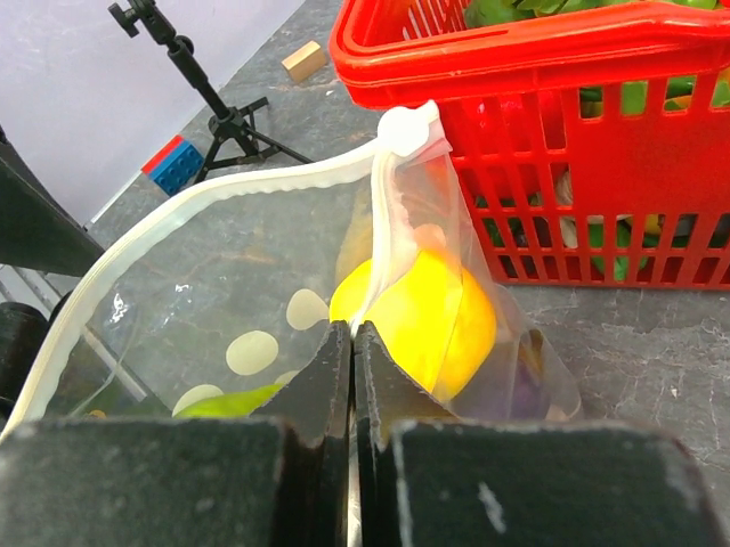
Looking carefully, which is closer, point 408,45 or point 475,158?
point 408,45

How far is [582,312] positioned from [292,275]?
0.753 ft

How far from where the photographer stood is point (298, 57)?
617 millimetres

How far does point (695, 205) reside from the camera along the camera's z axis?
0.246 metres

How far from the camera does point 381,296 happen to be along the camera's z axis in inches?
6.34

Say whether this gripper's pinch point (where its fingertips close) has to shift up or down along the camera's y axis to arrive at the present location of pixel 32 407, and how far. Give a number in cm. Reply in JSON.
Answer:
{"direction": "down", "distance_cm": 3.6}

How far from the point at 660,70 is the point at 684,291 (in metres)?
0.230

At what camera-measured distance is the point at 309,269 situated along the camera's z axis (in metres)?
0.234

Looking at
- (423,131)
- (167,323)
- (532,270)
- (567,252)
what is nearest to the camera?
(423,131)

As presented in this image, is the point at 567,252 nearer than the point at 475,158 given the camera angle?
No

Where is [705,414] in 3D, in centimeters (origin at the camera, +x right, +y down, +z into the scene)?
(20.8, 8.6, 30.1)

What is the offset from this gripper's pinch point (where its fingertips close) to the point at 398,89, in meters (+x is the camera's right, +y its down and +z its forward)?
(0.017, -0.091, 0.048)

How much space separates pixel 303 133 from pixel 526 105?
0.404m

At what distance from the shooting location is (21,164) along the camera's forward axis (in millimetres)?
236

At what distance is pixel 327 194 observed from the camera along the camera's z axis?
0.664 ft

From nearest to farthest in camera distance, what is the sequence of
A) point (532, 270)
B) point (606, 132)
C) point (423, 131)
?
point (423, 131) < point (606, 132) < point (532, 270)

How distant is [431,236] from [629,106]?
3.94 inches

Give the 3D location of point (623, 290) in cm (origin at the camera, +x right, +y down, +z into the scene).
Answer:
(18.7, 1.2, 35.7)

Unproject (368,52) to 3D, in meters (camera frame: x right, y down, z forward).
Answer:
(0.002, -0.087, 0.194)

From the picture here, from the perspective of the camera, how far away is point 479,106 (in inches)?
8.42

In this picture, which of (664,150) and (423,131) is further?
(664,150)

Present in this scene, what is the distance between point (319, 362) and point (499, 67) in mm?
131

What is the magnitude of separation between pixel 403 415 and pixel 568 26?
14.7 centimetres

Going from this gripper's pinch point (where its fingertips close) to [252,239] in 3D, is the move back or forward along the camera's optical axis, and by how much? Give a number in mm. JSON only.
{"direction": "forward", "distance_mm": 76}

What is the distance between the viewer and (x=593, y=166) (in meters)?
0.235

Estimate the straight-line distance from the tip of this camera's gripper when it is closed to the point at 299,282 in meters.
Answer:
0.095

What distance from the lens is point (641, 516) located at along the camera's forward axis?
30 mm
